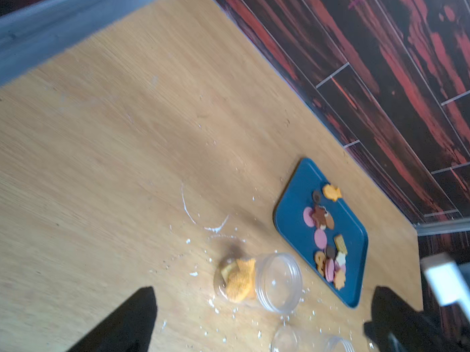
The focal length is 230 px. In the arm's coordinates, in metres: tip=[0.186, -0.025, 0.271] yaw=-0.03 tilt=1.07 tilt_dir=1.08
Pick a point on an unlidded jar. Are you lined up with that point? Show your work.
Unlidded jar: at (278, 281)
Going straight down, the gripper lands at: (126, 287)
Offset right in the picture ≈ 0.143 m
Offset up in the picture ≈ 0.006 m
Picture right, in the arm's axes = (cos(yaw), sin(yaw)) = (cos(-0.03), sin(-0.03)) = (1.000, -0.030)
Picture up, in the arm's axes = (-sin(yaw), cos(yaw)) = (0.030, 1.000)
Move = offset right × picture right + offset up × picture up = 0.143 × (1.000, -0.030) + 0.006 × (0.030, 1.000) = (0.143, 0.002) m
Goal = tip + move = (0.186, -0.025) + (0.143, 0.002) = (0.329, -0.023) m
Distance to move = √(0.143² + 0.002²) = 0.143 m
Lined up (within 0.02 m)? 0.143 ≥ 0.02, so no
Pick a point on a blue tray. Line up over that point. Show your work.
Blue tray: at (296, 194)
Going straight down, the gripper lands at: (126, 287)
Offset right in the picture ≈ 0.312 m
Offset up in the picture ≈ 0.179 m
Picture right, in the arm's axes = (cos(yaw), sin(yaw)) = (cos(-0.03), sin(-0.03)) = (1.000, -0.030)
Picture up, in the arm's axes = (-sin(yaw), cos(yaw)) = (0.030, 1.000)
Move = offset right × picture right + offset up × picture up = 0.312 × (1.000, -0.030) + 0.179 × (0.030, 1.000) = (0.317, 0.170) m
Goal = tip + move = (0.186, -0.025) + (0.317, 0.170) = (0.503, 0.145) m
Distance to move = √(0.317² + 0.170²) = 0.360 m
Lined up already (within 0.02 m)? 0.360 ≥ 0.02, so no
